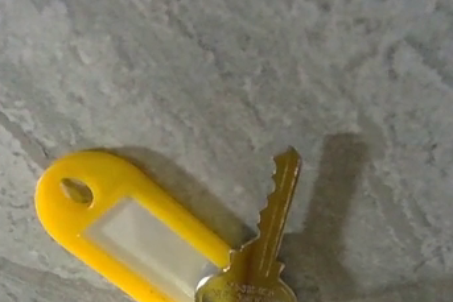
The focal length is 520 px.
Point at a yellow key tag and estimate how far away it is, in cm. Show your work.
Position in the image: (99, 207)
Opposite edges: (48, 169), (199, 280)
Apparent size = sqrt((199 - 48)^2 + (280 - 169)^2) = 187 px
True size: about 3.3 cm
Depth = focal length * true size / apparent size = 520 * 3.3 / 187 = 9.2 cm
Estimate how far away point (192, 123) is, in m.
0.077
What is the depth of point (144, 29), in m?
0.070
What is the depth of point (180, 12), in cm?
6.7
